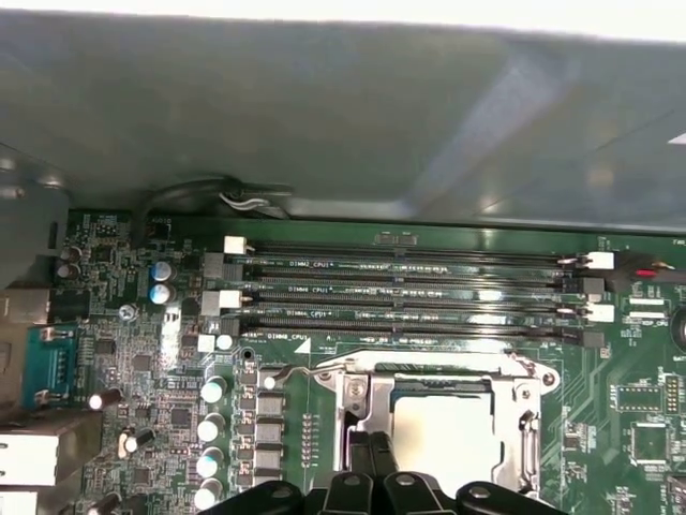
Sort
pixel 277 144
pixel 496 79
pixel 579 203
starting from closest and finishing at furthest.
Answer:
pixel 496 79, pixel 277 144, pixel 579 203

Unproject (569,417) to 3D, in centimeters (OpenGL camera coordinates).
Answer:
(9.5, -6.5, -17.7)

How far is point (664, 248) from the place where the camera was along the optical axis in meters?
0.18

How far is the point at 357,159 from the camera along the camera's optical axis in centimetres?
11.2

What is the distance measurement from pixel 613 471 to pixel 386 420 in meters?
0.10

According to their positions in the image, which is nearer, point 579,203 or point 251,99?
point 251,99

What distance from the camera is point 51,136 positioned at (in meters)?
0.10

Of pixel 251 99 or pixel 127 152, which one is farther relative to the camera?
pixel 127 152

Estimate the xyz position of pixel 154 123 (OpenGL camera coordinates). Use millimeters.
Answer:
(-41, 30, -92)

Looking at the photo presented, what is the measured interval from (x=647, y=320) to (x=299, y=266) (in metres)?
0.15

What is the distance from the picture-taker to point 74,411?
0.539ft

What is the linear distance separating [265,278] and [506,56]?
13.1cm

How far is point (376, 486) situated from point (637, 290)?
0.15 meters

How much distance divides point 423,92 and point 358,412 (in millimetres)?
130

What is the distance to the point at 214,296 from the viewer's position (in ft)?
0.55

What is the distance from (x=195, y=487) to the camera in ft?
0.56

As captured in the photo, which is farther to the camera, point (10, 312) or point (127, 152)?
point (10, 312)

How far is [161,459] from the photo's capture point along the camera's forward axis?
170 millimetres

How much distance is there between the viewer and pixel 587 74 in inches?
2.45

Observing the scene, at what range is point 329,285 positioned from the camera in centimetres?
17.6

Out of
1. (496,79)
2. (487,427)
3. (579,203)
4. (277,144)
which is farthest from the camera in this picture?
(487,427)

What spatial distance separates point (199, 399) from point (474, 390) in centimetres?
11.2

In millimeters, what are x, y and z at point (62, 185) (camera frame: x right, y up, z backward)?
(-87, 24, -130)
